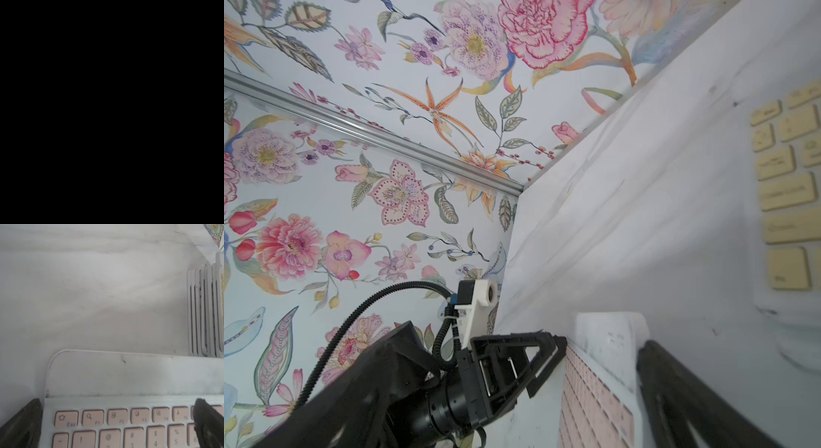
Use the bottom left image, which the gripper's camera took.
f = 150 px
Where does the pink keys seen at (135, 440) sit, left or right, with respect to the gripper?

Right.

State the up/down offset of the pink keys seen at (135, 440) from the gripper's pointing line in the end effector's frame. No need to be exact.

Down by 0.04 m.

